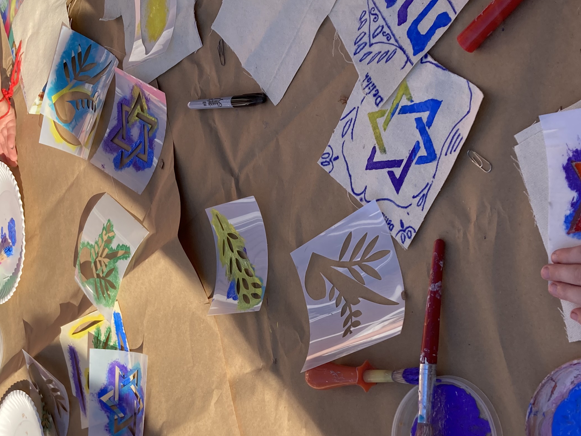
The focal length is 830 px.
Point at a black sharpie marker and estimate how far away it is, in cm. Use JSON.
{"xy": [228, 101], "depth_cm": 97.8}
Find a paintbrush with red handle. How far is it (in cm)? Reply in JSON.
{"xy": [430, 352], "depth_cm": 76.5}
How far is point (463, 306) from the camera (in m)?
0.767
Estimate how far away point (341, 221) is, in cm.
86.8
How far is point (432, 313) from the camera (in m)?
0.768
